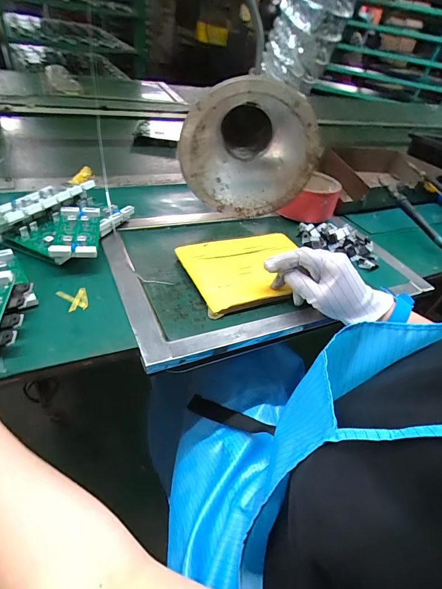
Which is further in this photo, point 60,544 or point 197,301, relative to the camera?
point 197,301

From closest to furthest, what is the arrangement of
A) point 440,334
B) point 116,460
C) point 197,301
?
point 440,334 → point 197,301 → point 116,460

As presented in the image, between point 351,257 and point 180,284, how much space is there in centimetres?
30.3

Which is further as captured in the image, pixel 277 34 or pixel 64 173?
pixel 64 173

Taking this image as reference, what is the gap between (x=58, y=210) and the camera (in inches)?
19.24

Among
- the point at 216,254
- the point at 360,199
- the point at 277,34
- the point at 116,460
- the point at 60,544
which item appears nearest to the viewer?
the point at 60,544

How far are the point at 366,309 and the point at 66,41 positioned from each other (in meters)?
1.628

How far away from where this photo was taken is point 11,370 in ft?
1.019

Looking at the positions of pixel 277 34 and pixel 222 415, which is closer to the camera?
pixel 222 415

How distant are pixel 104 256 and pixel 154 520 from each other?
2.803 feet

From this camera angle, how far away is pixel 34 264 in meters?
0.435

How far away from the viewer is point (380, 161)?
2.784ft

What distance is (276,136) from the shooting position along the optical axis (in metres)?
0.584

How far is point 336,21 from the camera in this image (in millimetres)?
533

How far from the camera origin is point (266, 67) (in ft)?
1.958

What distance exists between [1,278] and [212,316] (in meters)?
0.237

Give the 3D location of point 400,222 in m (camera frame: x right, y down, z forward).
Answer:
(0.373, -0.149, 0.697)

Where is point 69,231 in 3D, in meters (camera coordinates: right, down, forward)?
(-0.202, -0.085, 0.448)

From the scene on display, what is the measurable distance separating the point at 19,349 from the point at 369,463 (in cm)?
32.0

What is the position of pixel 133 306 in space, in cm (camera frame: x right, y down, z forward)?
(-10.5, 1.4, 40.1)

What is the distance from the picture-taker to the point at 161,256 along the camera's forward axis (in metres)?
0.500

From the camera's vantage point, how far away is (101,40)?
1.351m

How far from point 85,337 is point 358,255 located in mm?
450
